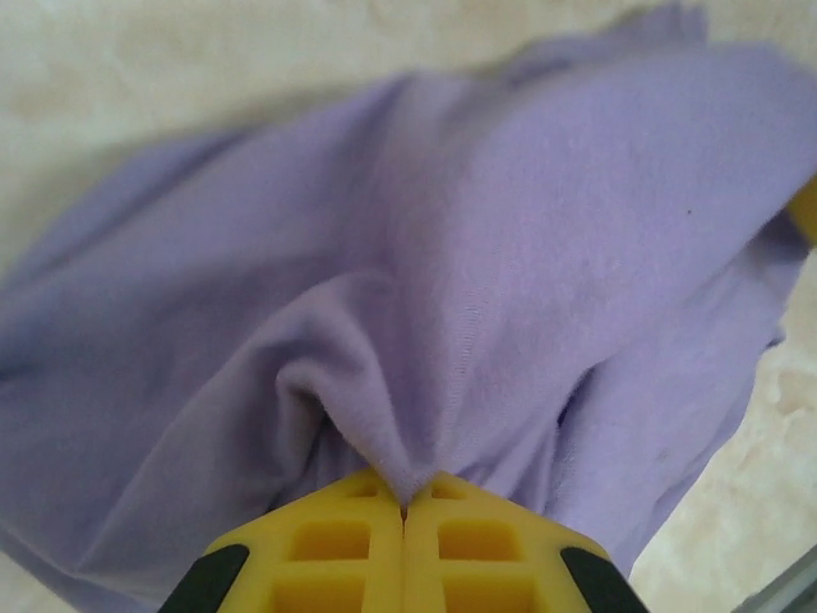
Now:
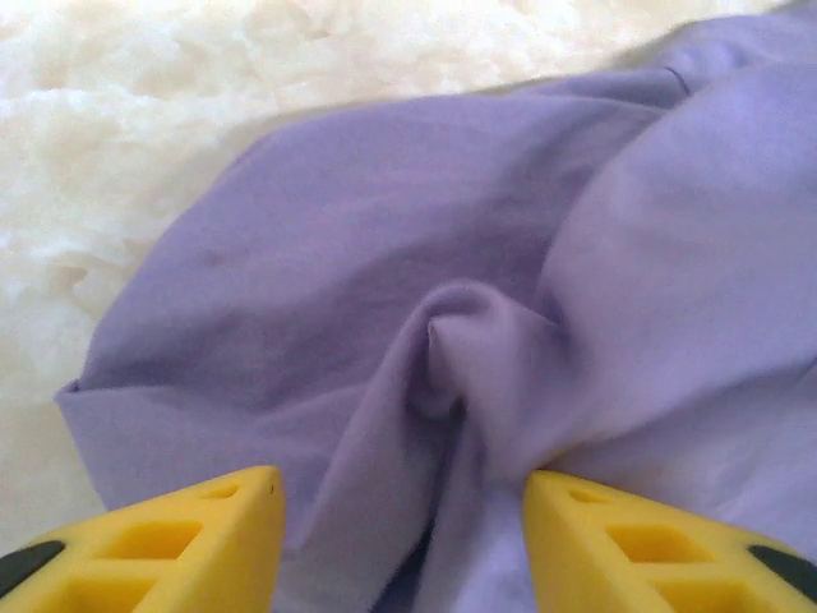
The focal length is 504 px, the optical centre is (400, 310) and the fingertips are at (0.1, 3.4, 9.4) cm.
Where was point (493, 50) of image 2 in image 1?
[361, 66]
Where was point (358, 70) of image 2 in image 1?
[230, 87]
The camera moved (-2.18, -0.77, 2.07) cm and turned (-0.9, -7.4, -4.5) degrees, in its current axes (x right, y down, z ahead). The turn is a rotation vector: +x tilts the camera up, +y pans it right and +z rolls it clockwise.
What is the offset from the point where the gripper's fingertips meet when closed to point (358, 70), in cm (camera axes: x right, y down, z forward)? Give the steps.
Match in image 1: (230, 87)
Lens distortion: small
Corrected for the turn = (230, 87) rotated by (0.9, 7.4, 4.5) degrees = (316, 75)
Parallax in x = 316 - 358 = -42 px
Pixels from centre = 316 - 400 = -84 px
Depth = (focal length * move right - pixels from centre * move ahead) / parallax = (504 * (-2.18) - (-84) * 2.07) / (-42) = (-1098.72 - (-173.88)) / (-42) = -924.84 / (-42) = 22.0 cm
Right of the camera = (x - centre x) * depth / focal length = (358 - 400) * 22.0 / 504 = -1.8 cm
Down from the camera = (y - centre y) * depth / focal length = (70 - 310) * 22.0 / 504 = -10.5 cm
From the fingertips = (right, down, depth) - fingertips = (-1.8, -10.5, 22.0) - (0.1, 3.4, 9.4) = (-1.9, -13.9, 12.6) cm
Between the fingers? no
